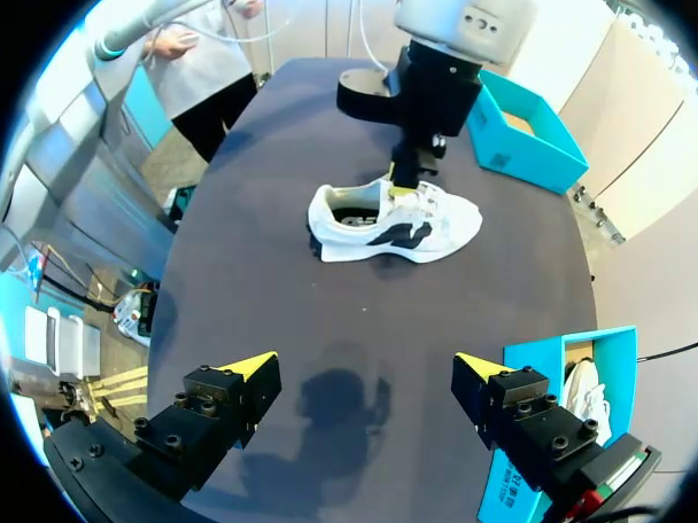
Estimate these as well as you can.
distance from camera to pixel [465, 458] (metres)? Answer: About 0.264m from the camera.
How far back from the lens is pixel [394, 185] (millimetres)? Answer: Looks like 281mm.
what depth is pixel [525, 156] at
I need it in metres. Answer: Approximately 0.409m.
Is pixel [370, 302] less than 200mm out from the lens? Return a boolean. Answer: False
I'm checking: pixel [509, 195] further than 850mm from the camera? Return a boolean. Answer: False
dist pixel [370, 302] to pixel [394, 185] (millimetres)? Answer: Close to 179mm.
